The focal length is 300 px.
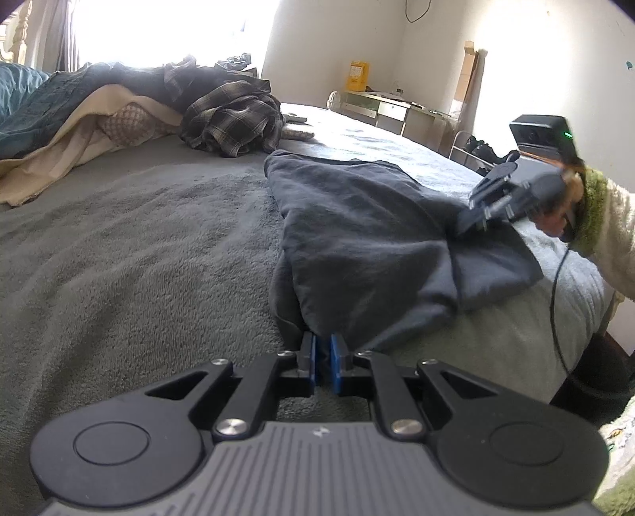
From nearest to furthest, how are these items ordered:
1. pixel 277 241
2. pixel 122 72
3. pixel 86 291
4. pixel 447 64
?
pixel 86 291
pixel 277 241
pixel 122 72
pixel 447 64

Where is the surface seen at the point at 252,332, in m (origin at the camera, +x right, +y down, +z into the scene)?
(-0.036, 0.032, 0.157)

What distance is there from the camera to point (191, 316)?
15.6 centimetres

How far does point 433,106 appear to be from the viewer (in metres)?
2.04

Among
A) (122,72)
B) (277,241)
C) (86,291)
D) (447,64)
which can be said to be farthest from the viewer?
(447,64)

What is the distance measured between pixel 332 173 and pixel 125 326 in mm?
227

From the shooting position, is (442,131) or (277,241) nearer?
(277,241)

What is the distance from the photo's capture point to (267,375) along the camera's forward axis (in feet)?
0.28

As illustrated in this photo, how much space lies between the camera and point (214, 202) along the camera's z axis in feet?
0.89

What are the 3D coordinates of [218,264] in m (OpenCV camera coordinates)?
(-0.069, -0.006, 0.196)

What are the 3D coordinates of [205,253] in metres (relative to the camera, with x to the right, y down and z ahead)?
(-0.081, -0.014, 0.203)

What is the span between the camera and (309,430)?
0.06 m

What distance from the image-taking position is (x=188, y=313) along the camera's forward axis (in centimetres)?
15.7

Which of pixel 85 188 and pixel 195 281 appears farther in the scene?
pixel 85 188

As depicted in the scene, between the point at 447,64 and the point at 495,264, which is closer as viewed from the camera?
the point at 495,264

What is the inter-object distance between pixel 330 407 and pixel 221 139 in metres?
0.42

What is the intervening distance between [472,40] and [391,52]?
842 millimetres

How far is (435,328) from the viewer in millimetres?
183

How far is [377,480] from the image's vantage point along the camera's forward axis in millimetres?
45

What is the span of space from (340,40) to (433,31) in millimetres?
844

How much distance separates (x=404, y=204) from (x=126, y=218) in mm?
258

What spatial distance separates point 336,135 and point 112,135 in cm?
58.8

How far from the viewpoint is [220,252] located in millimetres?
207
